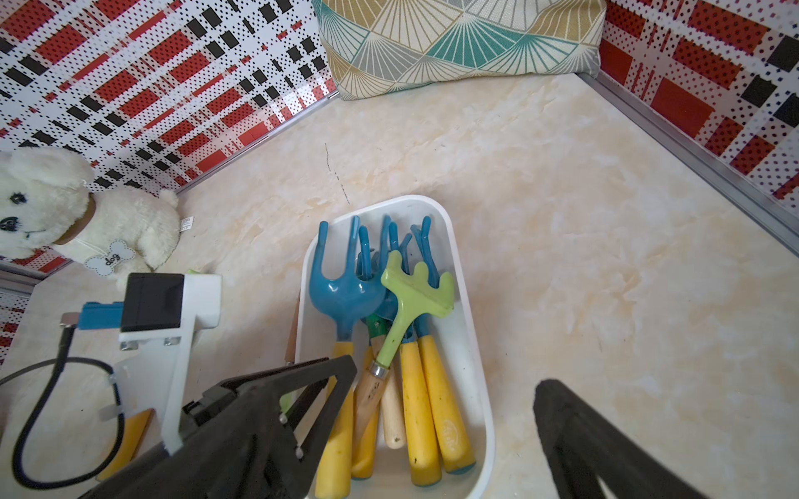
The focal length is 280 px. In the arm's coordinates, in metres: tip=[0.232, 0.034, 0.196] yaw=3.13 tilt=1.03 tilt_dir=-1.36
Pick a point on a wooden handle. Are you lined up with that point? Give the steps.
Wooden handle: at (450, 428)
Spot straight below the gripper: (475, 413)
Error right in the picture ≈ -0.018 m
Error up in the picture ≈ -0.010 m
Picture right, in the arm's axes = (cos(yaw), sin(yaw)) = (cos(3.13), sin(3.13)) = (-1.000, 0.012)
Picture up, in the arm's axes = (-sin(yaw), cos(yaw)) = (-0.012, -1.000)
Move = error right × picture right + error up × picture up = -0.018 × (-1.000, 0.012) + (-0.010) × (-0.012, -1.000) = (0.018, 0.010) m
Goal = tip + move = (0.232, 0.034) + (0.018, 0.010) = (0.250, 0.044) m
Distance to move = √(0.018² + 0.010²) = 0.021 m
Lined up (within 0.02 m)? 0.021 ≥ 0.02, so no
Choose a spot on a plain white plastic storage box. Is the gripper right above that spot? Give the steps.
Plain white plastic storage box: at (406, 213)
Spot straight below the gripper: (475, 413)
Error right in the picture ≈ -0.046 m
Error up in the picture ≈ 0.176 m
Picture right, in the arm's axes = (cos(yaw), sin(yaw)) = (cos(3.13), sin(3.13)) = (-1.000, 0.012)
Picture up, in the arm's axes = (-sin(yaw), cos(yaw)) = (-0.012, -1.000)
Move = error right × picture right + error up × picture up = -0.046 × (-1.000, 0.012) + 0.176 × (-0.012, -1.000) = (0.044, -0.177) m
Goal = tip + move = (0.232, 0.034) + (0.044, -0.177) = (0.276, -0.143) m
Distance to move = √(0.044² + (-0.177)²) = 0.182 m
Lined up (within 0.02 m)? 0.182 ≥ 0.02, so no
